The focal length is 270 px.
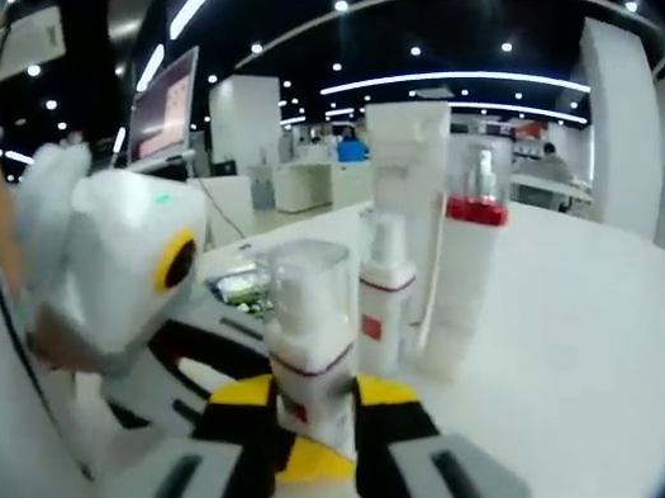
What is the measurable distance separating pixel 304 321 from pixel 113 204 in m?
0.08

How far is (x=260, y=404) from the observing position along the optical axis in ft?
0.26

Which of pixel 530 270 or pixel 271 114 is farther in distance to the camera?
pixel 271 114

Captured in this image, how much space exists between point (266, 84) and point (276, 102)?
382 mm

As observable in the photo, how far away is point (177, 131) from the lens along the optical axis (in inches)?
17.05

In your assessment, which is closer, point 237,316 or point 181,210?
point 181,210

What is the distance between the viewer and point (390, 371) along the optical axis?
16.9 centimetres

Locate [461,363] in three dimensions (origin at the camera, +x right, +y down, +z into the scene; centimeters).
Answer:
(9.2, 7.8, 15.7)

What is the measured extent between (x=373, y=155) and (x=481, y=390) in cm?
18.8

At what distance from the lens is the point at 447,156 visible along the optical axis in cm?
14.2

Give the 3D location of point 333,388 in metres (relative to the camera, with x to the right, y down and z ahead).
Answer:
(0.001, 0.056, 0.097)

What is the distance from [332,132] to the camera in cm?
483.6

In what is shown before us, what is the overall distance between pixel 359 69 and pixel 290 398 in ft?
16.93

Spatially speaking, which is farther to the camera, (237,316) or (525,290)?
(525,290)

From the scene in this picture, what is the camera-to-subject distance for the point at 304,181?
139.89 inches

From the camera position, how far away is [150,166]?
37.2 cm

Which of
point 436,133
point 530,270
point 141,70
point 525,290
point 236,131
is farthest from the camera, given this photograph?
point 236,131

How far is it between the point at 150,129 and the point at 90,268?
25.41 inches

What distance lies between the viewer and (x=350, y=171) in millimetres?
2813

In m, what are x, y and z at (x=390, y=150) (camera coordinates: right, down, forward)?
(0.038, -0.064, 0.162)

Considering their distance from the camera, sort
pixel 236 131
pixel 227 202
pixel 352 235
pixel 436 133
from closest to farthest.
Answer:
pixel 436 133 < pixel 352 235 < pixel 227 202 < pixel 236 131

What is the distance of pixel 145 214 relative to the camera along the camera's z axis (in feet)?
0.23

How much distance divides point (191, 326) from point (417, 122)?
0.576 feet
